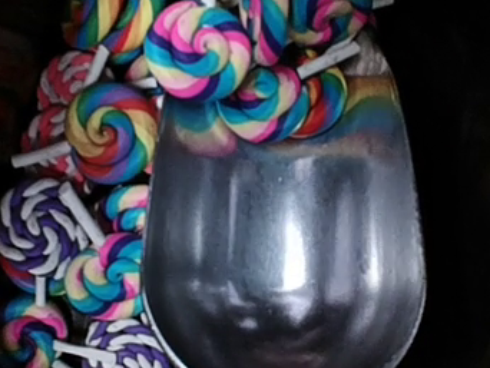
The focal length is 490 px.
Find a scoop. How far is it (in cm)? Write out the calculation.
Pixel: (282, 267)
Edges: (146, 307), (423, 261)
Size in the image = √((423 − 146)² + (307 − 261)²) = 281 px
Physical size ≈ 5.8 cm
Distance = focal length × physical size ÷ size in the image = 490 × 5.8 ÷ 281 = 10.1 cm
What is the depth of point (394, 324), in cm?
9.3
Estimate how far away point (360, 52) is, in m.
0.116
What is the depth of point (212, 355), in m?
0.089
